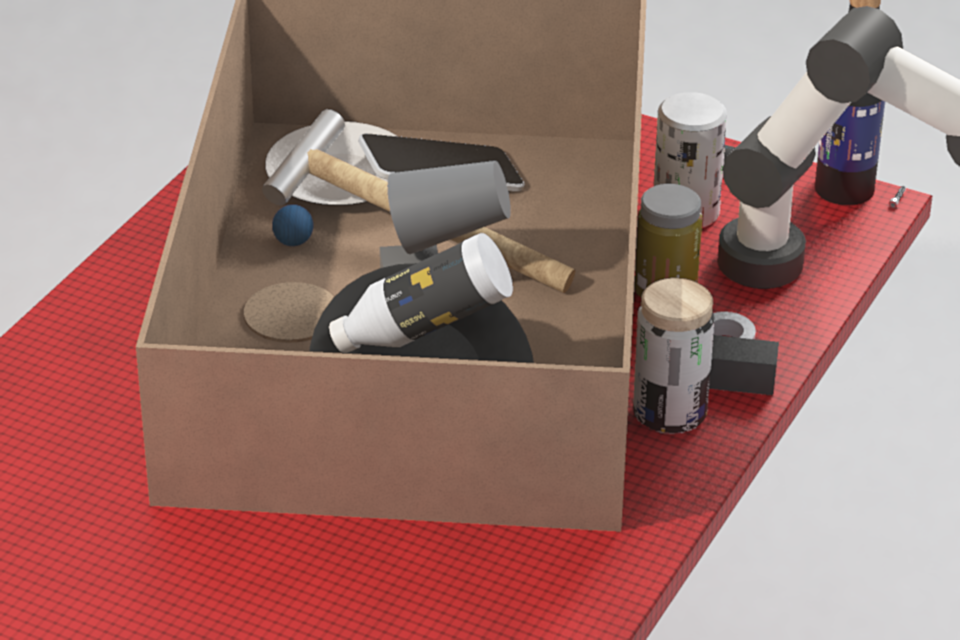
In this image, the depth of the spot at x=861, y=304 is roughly two hundred fifty-two centimetres.
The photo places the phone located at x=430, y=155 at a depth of two hundred sixty-four centimetres.
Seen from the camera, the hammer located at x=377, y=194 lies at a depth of two hundred fifty-five centimetres.
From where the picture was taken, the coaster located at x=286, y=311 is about two hundred forty-eight centimetres away.
